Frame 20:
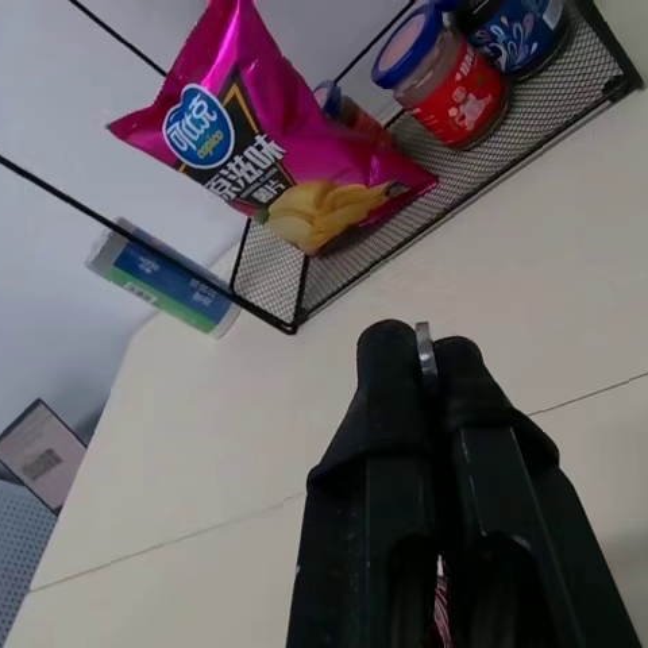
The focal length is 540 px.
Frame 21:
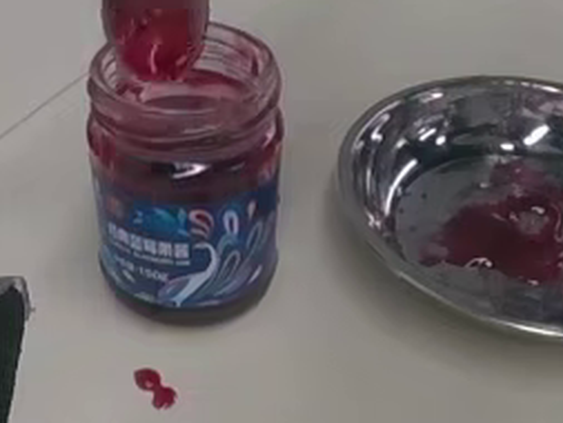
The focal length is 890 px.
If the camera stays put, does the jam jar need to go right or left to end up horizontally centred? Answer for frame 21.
right
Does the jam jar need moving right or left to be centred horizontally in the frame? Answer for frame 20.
left
